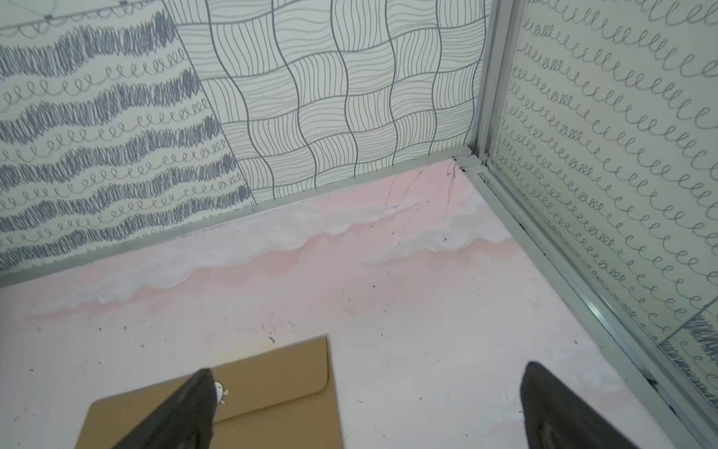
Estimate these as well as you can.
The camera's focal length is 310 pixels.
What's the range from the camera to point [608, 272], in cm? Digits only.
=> 37.5
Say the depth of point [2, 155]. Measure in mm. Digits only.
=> 364
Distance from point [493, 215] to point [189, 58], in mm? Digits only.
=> 415
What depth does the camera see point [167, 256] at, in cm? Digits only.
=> 44.0
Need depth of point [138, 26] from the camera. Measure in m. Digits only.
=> 0.316
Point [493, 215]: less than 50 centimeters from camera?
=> Yep
